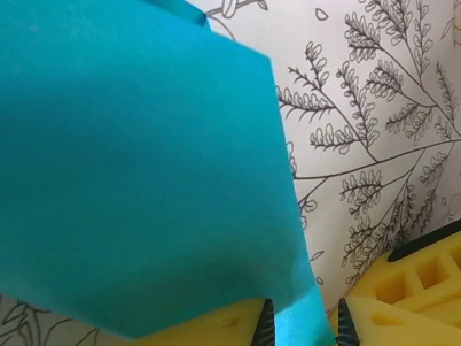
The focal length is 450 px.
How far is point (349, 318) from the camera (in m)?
0.08
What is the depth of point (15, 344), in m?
0.07
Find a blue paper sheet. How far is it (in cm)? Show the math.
Position in the image: (111, 186)
Endpoints: (60, 312), (170, 1)
Size in the image = sqrt((170 - 60)^2 + (312 - 1)^2) = 330 px
Real size ≈ 5.3 cm
Depth = focal length * real size / size in the image = 450 * 5.3 / 330 = 7.2 cm
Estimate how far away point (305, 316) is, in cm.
10.6
